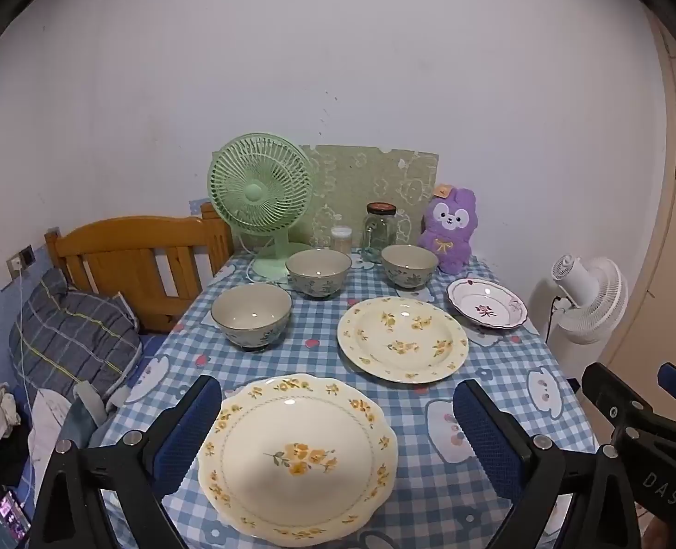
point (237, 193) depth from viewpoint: 19.8 in.
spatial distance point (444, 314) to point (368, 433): 10.4 in.
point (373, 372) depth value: 13.8 in.
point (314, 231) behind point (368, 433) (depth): 19.4 in.
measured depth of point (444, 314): 18.4 in.
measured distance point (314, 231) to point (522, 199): 24.3 in.
